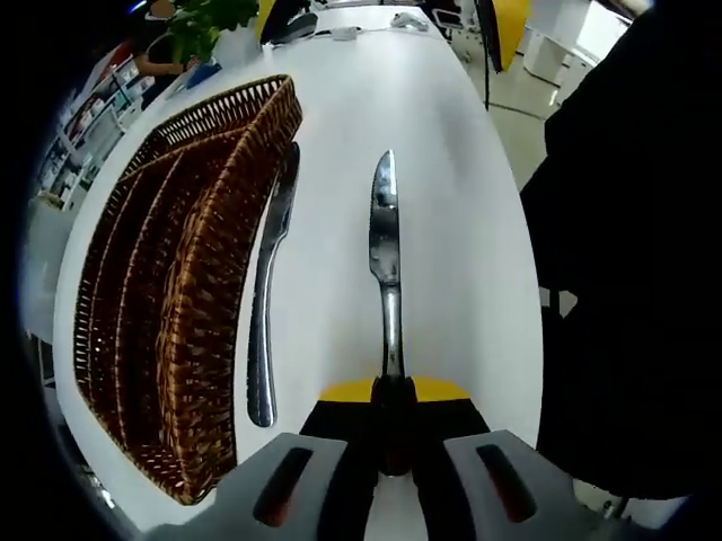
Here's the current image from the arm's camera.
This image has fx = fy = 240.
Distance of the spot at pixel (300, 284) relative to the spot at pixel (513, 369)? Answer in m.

0.138 m

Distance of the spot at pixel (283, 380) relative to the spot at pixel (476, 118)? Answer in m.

0.284 m

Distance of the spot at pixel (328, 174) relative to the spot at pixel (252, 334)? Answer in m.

0.125 m

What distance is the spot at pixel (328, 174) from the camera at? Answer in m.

0.165 m

